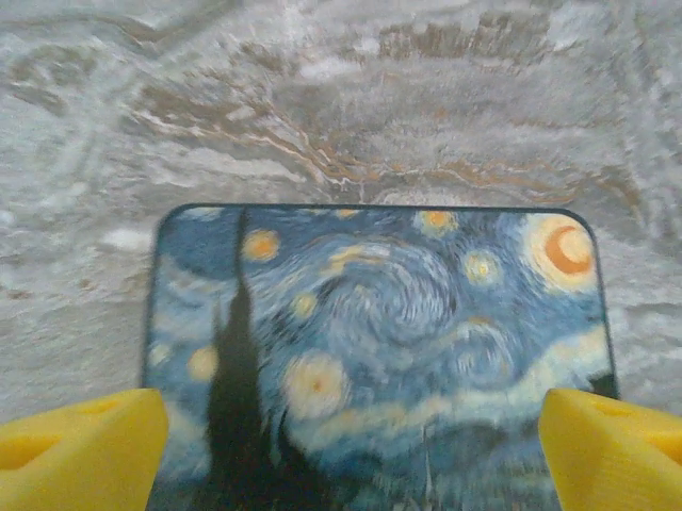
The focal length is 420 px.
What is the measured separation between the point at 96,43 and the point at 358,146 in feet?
0.58

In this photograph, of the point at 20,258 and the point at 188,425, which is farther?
the point at 20,258

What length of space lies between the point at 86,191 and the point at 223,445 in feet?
0.57

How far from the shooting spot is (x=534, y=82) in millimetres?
273

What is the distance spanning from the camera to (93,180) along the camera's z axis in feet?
0.78

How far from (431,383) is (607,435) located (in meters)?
0.08

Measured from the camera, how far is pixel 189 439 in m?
0.14

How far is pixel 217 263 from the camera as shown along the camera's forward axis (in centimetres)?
15.4

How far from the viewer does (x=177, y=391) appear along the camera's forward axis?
14.3 centimetres

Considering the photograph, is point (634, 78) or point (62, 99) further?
point (634, 78)

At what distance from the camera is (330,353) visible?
150 millimetres

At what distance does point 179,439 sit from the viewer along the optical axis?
14.0cm

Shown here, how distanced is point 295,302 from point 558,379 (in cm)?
10.1

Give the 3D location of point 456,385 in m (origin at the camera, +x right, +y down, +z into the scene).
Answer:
(0.040, 0.047, 0.150)

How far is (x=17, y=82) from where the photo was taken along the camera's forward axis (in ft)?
0.82

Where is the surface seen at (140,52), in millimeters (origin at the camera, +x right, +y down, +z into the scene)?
(-129, -128, 259)

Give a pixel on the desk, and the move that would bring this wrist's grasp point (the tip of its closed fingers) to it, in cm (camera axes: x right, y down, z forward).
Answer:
(320,106), offset (-1.7, -12.7, 16.5)

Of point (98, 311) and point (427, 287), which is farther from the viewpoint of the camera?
point (98, 311)
